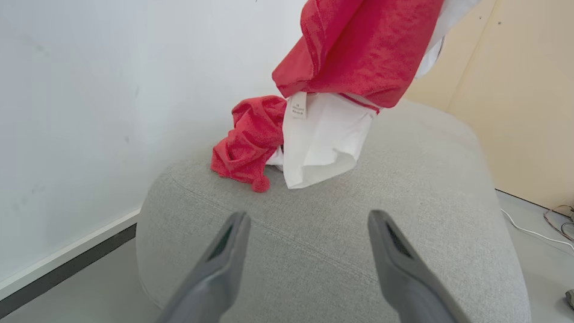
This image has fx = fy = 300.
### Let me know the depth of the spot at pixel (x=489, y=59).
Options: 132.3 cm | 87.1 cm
132.3 cm

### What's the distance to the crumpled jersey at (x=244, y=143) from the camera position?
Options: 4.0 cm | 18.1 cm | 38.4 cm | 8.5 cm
38.4 cm

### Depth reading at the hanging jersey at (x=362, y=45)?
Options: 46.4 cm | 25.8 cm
25.8 cm

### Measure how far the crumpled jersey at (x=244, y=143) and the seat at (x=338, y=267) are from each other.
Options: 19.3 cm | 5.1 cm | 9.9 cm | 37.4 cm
19.3 cm

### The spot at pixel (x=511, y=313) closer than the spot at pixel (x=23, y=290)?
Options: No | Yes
Yes

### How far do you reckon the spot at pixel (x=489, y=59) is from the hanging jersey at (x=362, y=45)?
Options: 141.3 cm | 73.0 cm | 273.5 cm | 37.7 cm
141.3 cm

